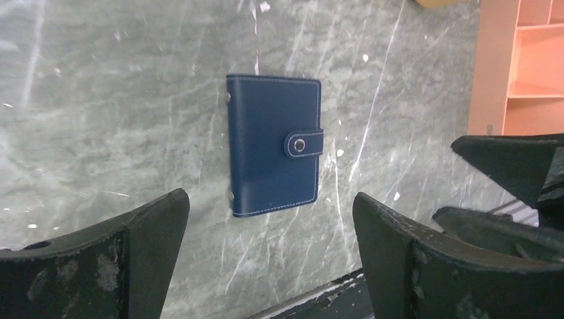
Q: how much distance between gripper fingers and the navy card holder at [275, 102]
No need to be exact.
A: The gap is 9 cm.
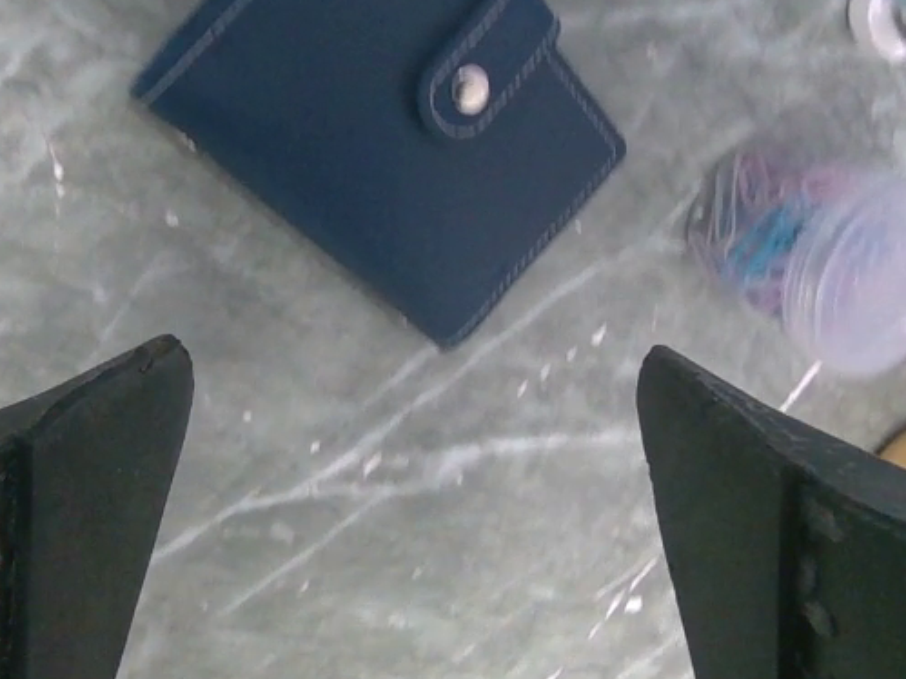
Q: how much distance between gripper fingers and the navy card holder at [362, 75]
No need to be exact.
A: The gap is 7 cm.
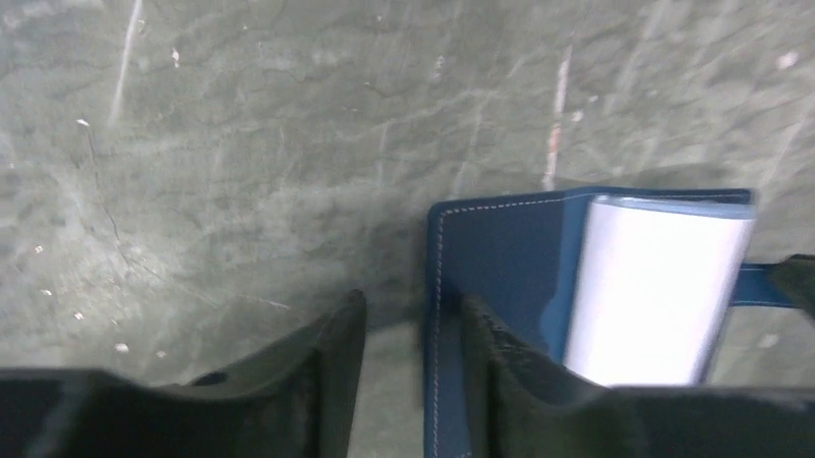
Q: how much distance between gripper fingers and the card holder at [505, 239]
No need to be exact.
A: The gap is 4 cm.
